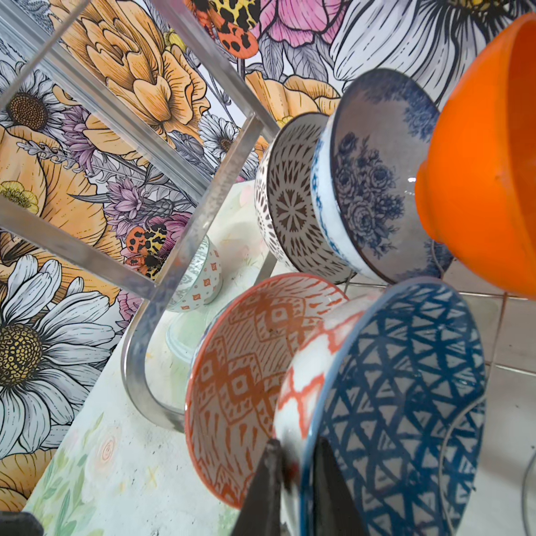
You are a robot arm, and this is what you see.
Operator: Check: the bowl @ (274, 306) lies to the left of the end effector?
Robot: Yes.
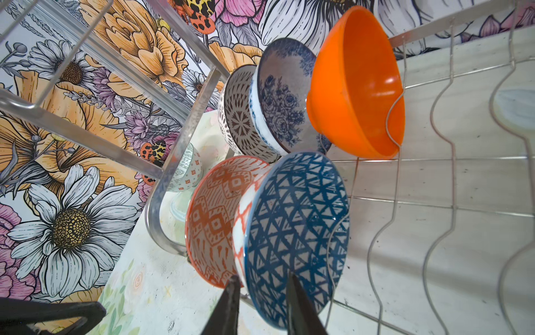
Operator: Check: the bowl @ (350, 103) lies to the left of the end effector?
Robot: No.
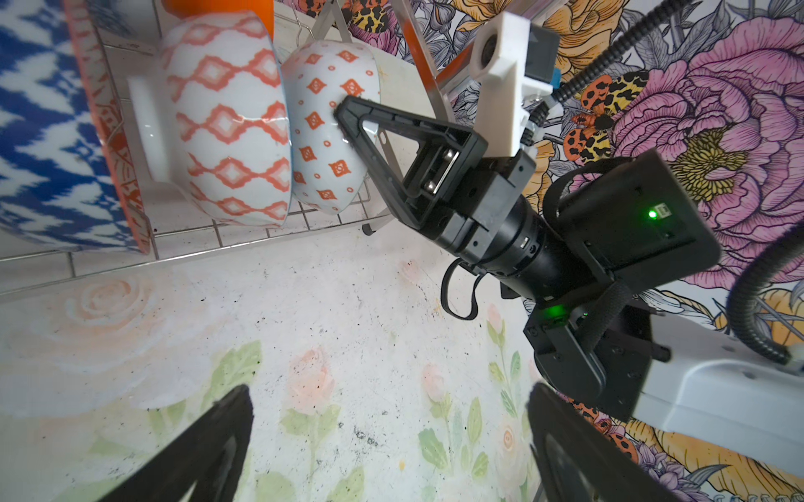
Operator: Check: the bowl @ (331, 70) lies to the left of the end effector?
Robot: Yes.
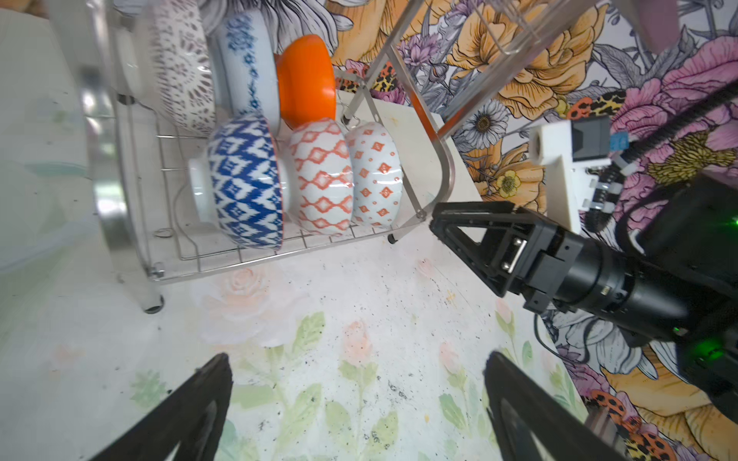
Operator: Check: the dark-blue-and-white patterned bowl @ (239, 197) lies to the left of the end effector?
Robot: Yes.
